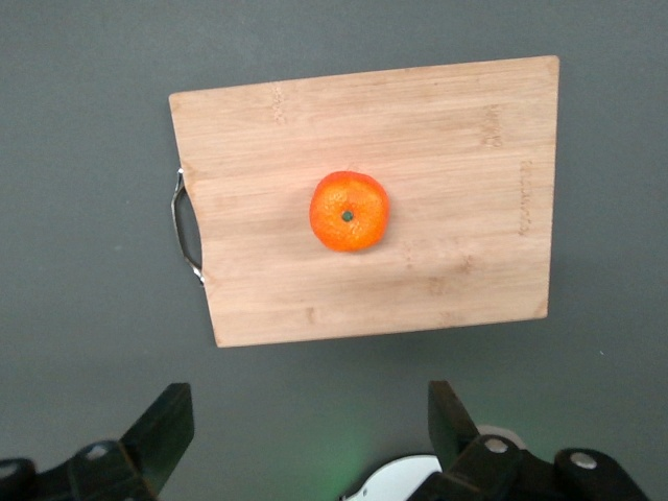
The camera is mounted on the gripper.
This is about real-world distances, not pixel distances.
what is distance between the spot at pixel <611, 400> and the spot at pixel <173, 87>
54.7 cm
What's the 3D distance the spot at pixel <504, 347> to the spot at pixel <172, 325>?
I'd say 34.4 cm.
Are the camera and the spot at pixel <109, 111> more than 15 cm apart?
Yep.
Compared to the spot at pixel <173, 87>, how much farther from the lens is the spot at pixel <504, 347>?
Something like 6.9 cm.
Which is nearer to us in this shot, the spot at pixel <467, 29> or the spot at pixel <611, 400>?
The spot at pixel <467, 29> is nearer the lens.
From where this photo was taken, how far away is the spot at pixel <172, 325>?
41.0 cm from the camera.
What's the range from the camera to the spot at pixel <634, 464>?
46.3 cm, roughly.
